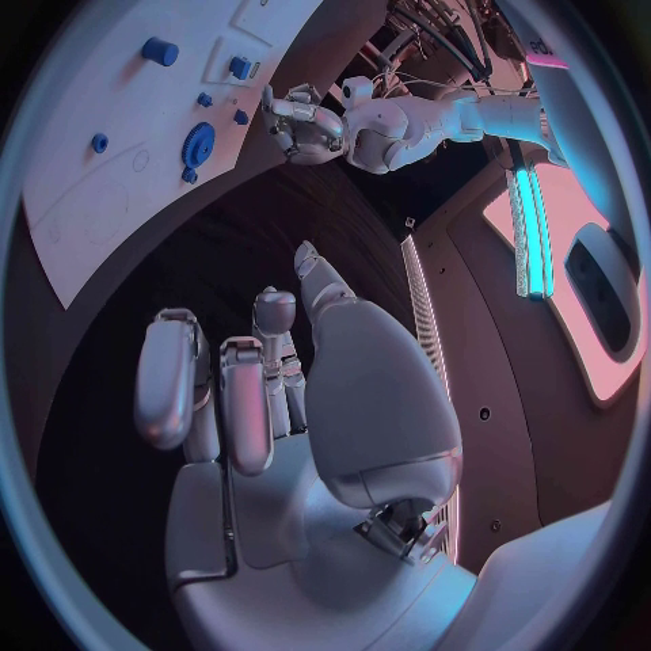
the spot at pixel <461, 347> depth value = 126cm
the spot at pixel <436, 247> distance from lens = 202cm
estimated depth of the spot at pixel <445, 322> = 149cm
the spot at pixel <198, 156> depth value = 19cm
